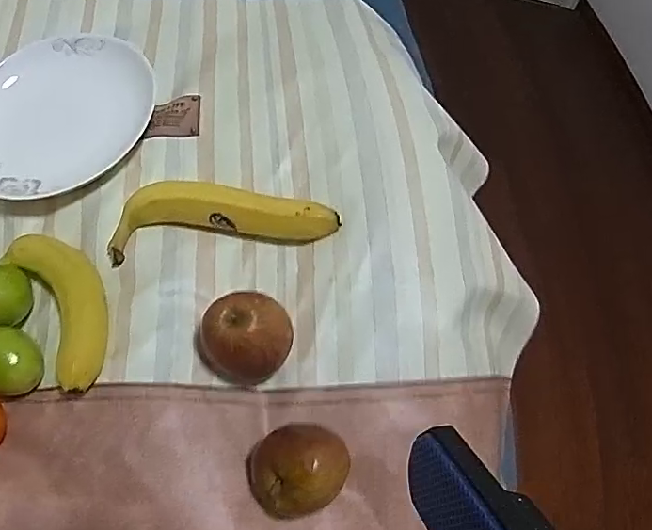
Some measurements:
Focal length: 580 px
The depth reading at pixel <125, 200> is 471 millimeters.
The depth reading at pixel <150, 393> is 414 millimeters.
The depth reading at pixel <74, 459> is 388 millimeters.
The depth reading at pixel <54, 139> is 495 millimeters.
